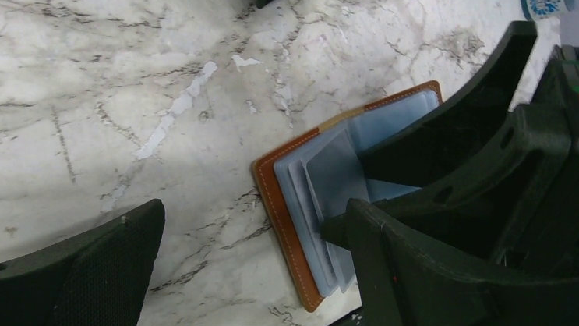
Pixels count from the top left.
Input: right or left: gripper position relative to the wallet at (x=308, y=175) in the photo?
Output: Left.
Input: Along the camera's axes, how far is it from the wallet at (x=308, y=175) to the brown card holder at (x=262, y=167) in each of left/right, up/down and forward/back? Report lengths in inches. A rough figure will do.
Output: Left 1 in, up 0 in, back 0 in.
